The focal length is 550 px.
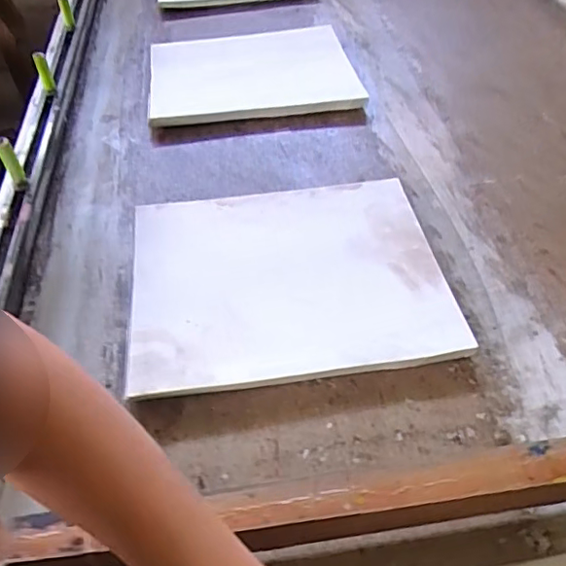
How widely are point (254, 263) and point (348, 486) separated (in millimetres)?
230

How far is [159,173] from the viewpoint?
0.617 meters

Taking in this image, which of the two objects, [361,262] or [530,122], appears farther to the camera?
[530,122]

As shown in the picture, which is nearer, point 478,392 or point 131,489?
point 131,489

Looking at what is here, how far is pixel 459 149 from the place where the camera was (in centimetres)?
62.2

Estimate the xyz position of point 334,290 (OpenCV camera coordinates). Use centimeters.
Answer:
(4.4, 0.6, 46.8)

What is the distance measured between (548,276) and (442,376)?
0.157 m

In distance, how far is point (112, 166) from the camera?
2.065 feet

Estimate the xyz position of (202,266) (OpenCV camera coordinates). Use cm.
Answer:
(-7.3, -1.5, 49.5)

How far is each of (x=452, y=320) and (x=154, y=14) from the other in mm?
742

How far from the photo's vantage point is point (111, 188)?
0.601 metres

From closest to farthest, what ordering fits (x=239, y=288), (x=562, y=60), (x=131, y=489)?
(x=131, y=489) → (x=239, y=288) → (x=562, y=60)

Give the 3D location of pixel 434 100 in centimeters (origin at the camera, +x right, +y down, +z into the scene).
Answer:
(19.3, -23.3, 70.0)

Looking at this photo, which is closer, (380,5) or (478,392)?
(478,392)

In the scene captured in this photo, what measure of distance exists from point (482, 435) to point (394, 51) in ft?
1.948

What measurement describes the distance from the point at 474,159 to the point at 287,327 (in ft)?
1.048

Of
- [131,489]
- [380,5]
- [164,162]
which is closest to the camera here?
[131,489]

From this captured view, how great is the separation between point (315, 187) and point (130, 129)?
10.11 inches

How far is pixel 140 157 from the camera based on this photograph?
2.097 feet

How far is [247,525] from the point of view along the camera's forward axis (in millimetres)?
306

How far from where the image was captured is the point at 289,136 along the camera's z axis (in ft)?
2.133

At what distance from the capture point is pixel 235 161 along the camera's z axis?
62.4cm

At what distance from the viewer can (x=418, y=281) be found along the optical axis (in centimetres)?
48.1
